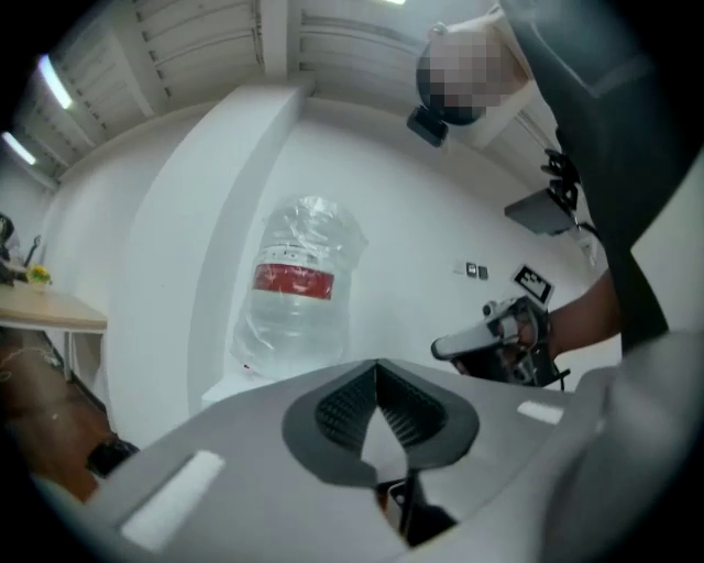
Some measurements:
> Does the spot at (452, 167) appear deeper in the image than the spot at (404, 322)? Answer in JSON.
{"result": true}
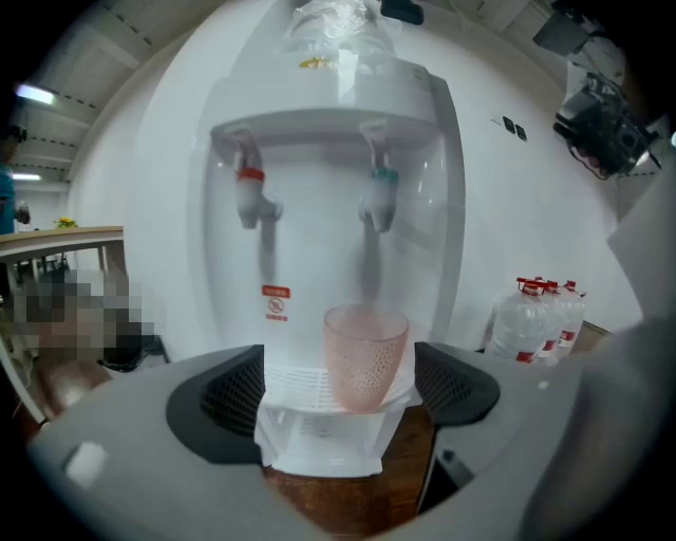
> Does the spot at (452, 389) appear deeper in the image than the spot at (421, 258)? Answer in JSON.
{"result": false}
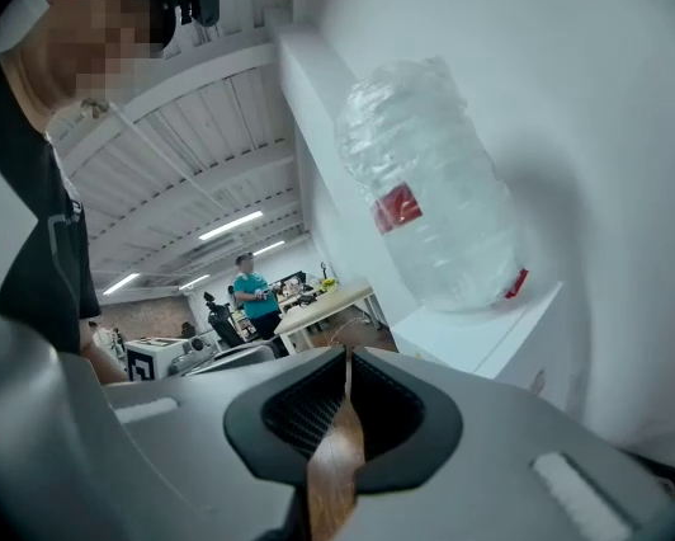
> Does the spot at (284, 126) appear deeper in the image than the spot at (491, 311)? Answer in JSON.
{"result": true}
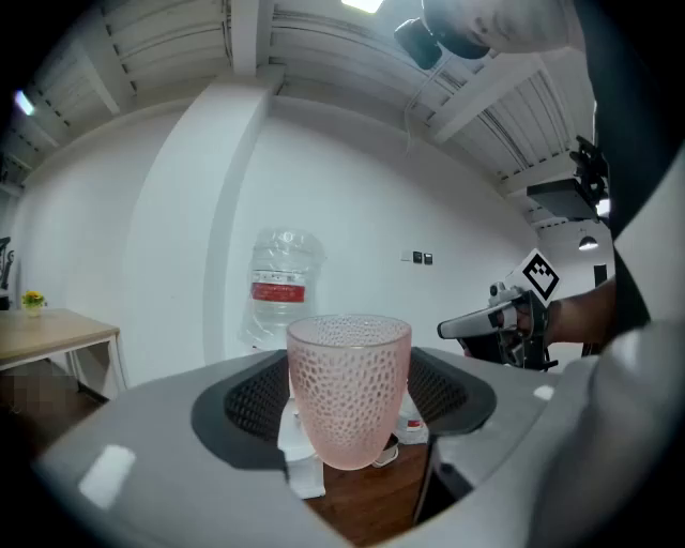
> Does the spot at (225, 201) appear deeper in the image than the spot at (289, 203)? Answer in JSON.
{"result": false}
